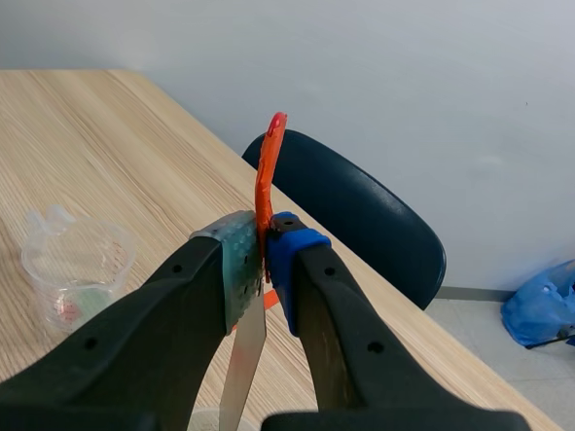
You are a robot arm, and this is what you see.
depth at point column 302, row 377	17 inches
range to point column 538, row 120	44 inches
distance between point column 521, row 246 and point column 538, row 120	24 inches
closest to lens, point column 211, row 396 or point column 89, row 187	point column 211, row 396
